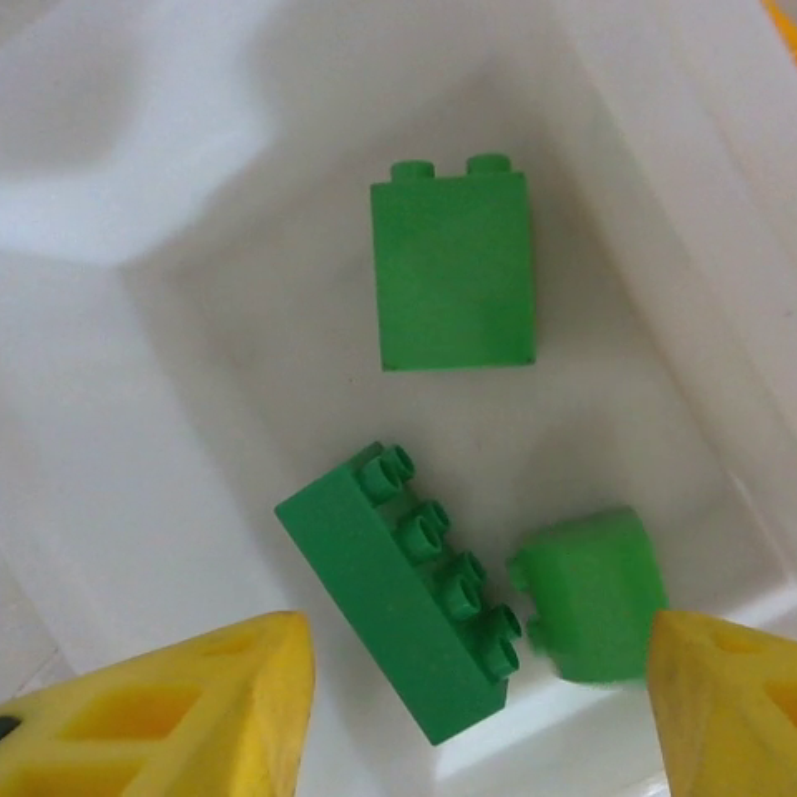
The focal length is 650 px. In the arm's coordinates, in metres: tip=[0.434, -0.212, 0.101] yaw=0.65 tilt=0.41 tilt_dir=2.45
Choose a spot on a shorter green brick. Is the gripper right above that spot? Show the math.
Shorter green brick: at (588, 572)
Where the gripper would land: (505, 521)
Error right in the image ≈ 0.018 m
Error up in the image ≈ -0.004 m
Image right, in the arm's axes = (cos(yaw), sin(yaw)) = (cos(0.65), sin(0.65)) = (0.796, 0.605)
Image up, in the arm's axes = (-sin(yaw), cos(yaw)) = (-0.605, 0.796)
Move = error right * image right + error up * image up = 0.018 * (0.796, 0.605) + (-0.004) * (-0.605, 0.796) = (0.017, 0.008) m
Goal = tip + move = (0.434, -0.212) + (0.017, 0.008) = (0.451, -0.204) m
Length of the move = sqrt(0.017^2 + 0.008^2) = 0.019 m
Lined up (within 0.02 m)? 0.019 < 0.02, so yes
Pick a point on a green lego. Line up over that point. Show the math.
Green lego: at (452, 236)
Where the gripper would land: (505, 521)
Error right in the image ≈ -0.009 m
Error up in the image ≈ 0.066 m
Image right, in the arm's axes = (cos(yaw), sin(yaw)) = (cos(0.65), sin(0.65)) = (0.796, 0.605)
Image up, in the arm's axes = (-sin(yaw), cos(yaw)) = (-0.605, 0.796)
Move = error right * image right + error up * image up = -0.009 * (0.796, 0.605) + 0.066 * (-0.605, 0.796) = (-0.047, 0.047) m
Goal = tip + move = (0.434, -0.212) + (-0.047, 0.047) = (0.387, -0.165) m
Length of the move = sqrt((-0.047)^2 + 0.047^2) = 0.066 m
Lined up to begin with (within 0.02 m)? 0.066 >= 0.02, so no
